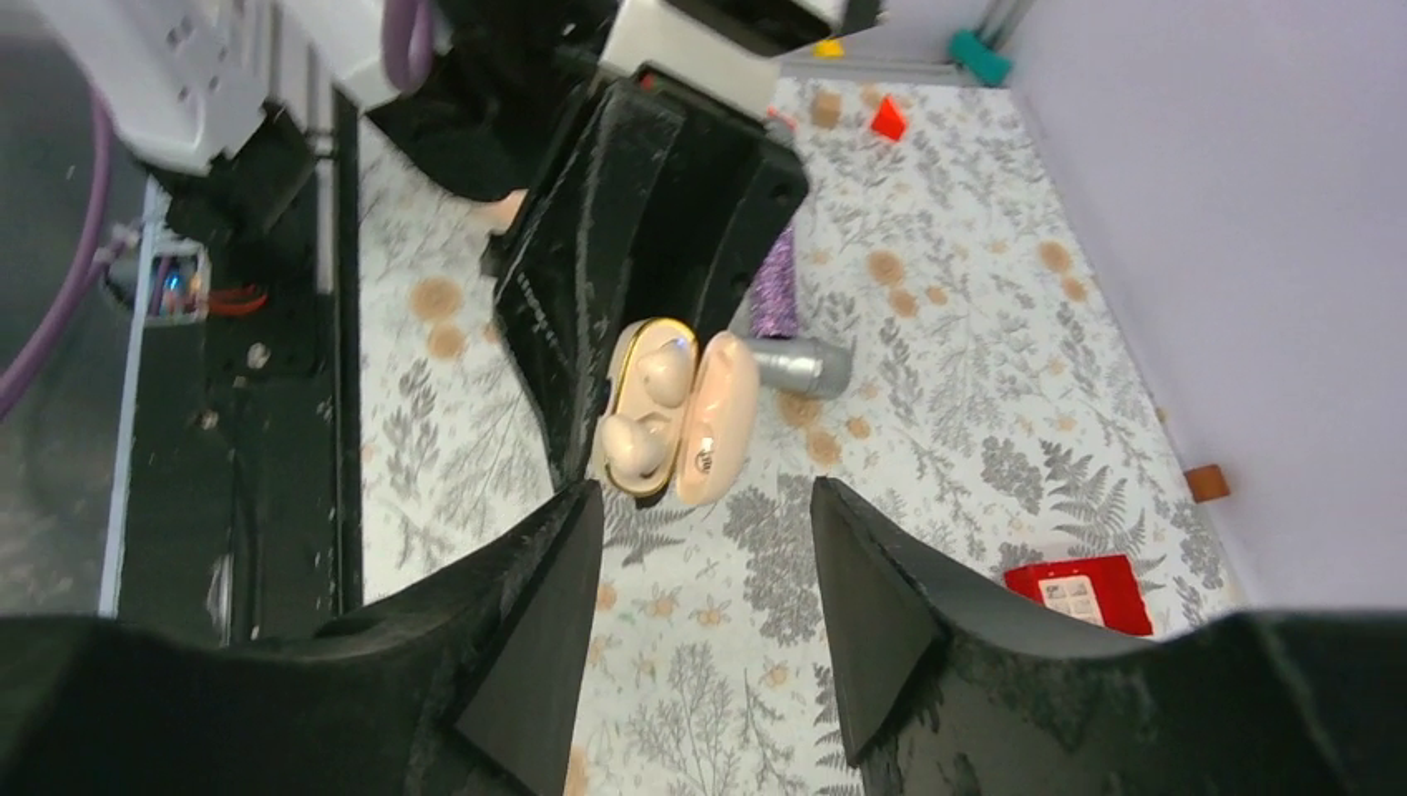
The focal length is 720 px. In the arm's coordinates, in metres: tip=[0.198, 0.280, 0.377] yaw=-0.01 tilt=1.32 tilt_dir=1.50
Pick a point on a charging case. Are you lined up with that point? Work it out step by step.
Charging case: at (701, 427)
Spot straight below the gripper: (579, 665)
Error right in the picture ≈ 0.010 m
Error up in the picture ≈ 0.037 m
Picture right, in the arm's axes = (cos(yaw), sin(yaw)) = (cos(-0.01), sin(-0.01)) = (1.000, -0.010)
Picture up, in the arm's axes = (-sin(yaw), cos(yaw)) = (0.010, 1.000)
Move = error right * picture right + error up * picture up = 0.010 * (1.000, -0.010) + 0.037 * (0.010, 1.000) = (0.010, 0.037) m
Goal = tip + move = (0.198, 0.280) + (0.010, 0.037) = (0.208, 0.317) m
Distance to move = sqrt(0.010^2 + 0.037^2) = 0.038 m
Lined up (within 0.02 m)? 0.038 >= 0.02, so no
